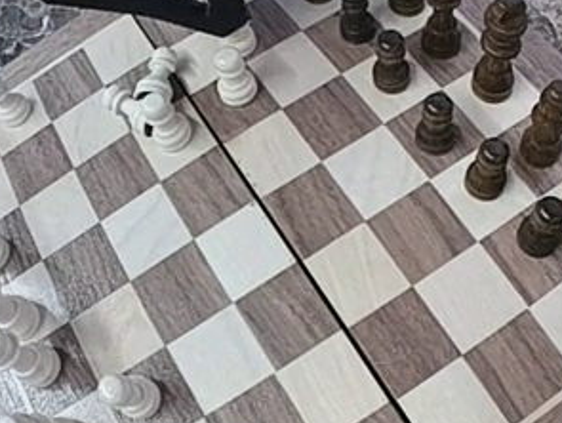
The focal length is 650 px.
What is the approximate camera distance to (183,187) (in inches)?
10.26

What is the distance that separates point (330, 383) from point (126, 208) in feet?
0.357

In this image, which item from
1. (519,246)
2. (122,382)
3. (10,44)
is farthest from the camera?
(10,44)

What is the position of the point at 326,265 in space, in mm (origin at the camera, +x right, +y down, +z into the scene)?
(17, 20, 238)

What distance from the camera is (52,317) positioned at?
0.814 feet

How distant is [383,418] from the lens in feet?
0.695

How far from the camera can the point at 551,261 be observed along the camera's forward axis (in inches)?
8.84

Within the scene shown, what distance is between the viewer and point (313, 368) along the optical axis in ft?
0.731

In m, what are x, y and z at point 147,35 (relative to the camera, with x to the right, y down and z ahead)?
(-0.063, -0.084, 0.299)

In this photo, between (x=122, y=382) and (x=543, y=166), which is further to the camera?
(x=543, y=166)

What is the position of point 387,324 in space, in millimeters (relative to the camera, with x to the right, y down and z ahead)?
(37, 40, 225)

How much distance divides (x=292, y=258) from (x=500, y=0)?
4.70 inches

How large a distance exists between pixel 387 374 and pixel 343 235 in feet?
0.178

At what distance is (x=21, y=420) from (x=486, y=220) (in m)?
0.178

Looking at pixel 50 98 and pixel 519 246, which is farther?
pixel 50 98

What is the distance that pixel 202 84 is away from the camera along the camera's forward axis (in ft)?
0.919

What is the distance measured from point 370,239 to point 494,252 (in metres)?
0.046

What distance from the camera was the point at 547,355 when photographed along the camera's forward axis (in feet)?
0.691

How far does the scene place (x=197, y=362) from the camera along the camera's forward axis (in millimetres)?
231

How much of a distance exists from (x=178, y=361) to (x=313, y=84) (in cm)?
12.5

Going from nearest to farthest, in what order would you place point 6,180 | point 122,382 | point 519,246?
point 122,382, point 519,246, point 6,180

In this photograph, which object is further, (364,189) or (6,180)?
(6,180)

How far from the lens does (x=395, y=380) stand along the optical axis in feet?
0.710
